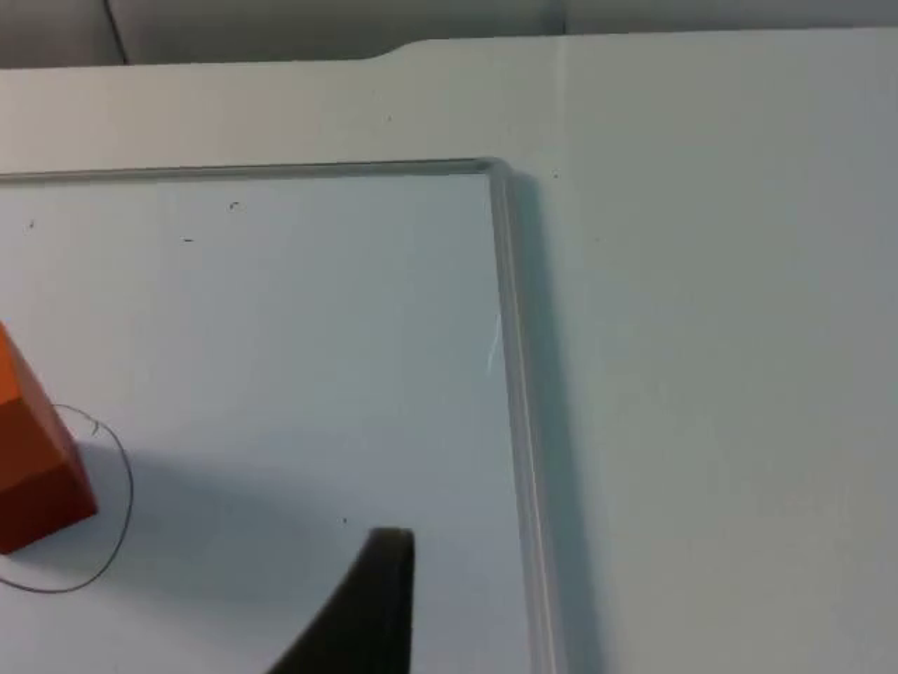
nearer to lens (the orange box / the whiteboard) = orange box
